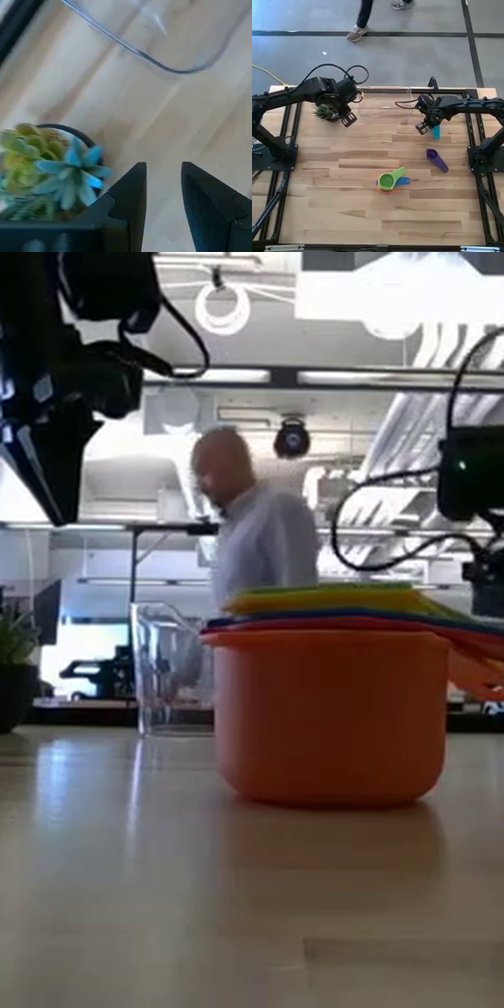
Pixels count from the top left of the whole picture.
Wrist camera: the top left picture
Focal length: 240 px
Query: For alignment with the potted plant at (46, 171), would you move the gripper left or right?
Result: left
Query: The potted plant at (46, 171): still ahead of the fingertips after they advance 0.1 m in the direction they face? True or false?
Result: false
